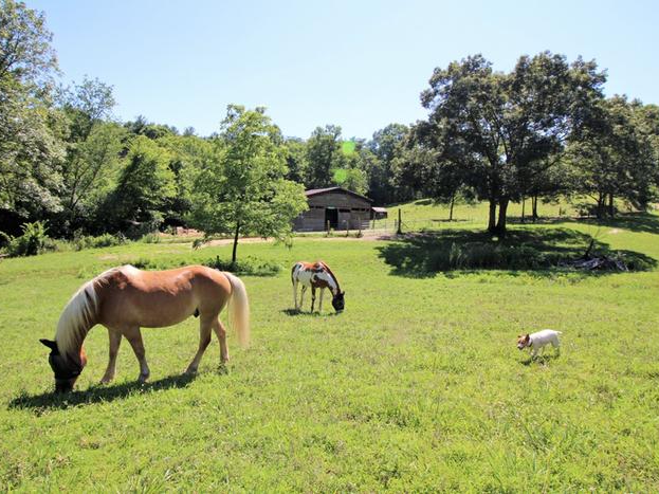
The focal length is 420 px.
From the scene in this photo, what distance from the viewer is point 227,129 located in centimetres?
2460

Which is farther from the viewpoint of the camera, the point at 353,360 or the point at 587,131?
the point at 587,131

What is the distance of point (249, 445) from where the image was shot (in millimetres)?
4813

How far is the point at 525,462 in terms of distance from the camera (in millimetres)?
4395

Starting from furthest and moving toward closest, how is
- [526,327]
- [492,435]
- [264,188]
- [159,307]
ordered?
1. [264,188]
2. [526,327]
3. [159,307]
4. [492,435]

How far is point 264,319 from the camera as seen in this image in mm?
11696

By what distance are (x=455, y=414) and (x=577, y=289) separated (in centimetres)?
1620

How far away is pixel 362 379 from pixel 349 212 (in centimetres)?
4631

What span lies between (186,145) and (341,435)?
236ft

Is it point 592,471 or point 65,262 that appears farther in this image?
point 65,262

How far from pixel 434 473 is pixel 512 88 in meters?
35.8

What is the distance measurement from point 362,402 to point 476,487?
80.4 inches

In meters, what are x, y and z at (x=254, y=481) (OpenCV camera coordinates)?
(-0.74, 2.32, 4.11)

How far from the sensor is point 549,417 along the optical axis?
17.9 feet

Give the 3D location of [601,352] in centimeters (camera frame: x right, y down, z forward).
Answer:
(548, 213, 841)

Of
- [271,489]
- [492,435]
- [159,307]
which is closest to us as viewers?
[271,489]

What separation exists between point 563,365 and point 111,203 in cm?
4416

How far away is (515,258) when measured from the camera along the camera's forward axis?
25.9m

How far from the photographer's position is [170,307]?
22.8 ft

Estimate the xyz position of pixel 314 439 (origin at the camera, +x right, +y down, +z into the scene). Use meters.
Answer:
(-0.18, 2.28, 4.93)

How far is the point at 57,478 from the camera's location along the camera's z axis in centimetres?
420

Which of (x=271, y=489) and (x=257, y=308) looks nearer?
(x=271, y=489)

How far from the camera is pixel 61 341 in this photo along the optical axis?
6.24 metres
